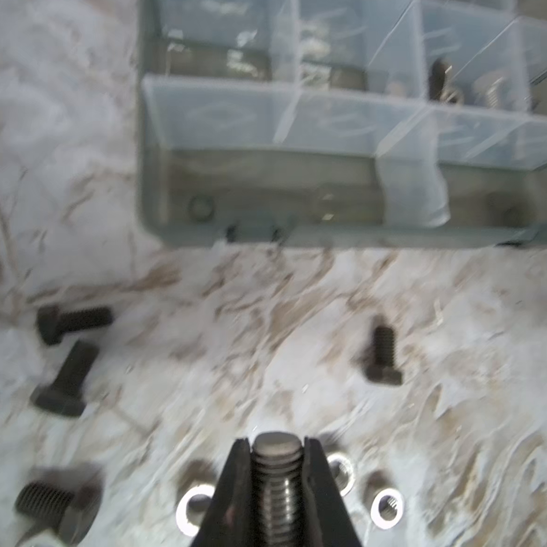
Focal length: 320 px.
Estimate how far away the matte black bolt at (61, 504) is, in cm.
15.1
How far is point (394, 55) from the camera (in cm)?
19.7
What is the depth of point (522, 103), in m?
0.192
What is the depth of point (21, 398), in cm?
16.0
